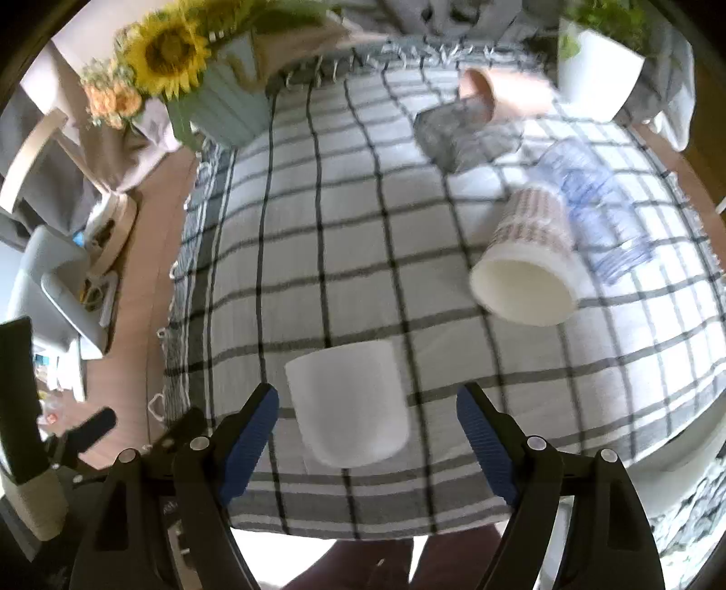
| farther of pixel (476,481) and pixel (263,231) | Pixel (263,231). |
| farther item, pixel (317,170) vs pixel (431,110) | Pixel (317,170). |
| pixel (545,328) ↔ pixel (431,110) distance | 21.5 cm. |
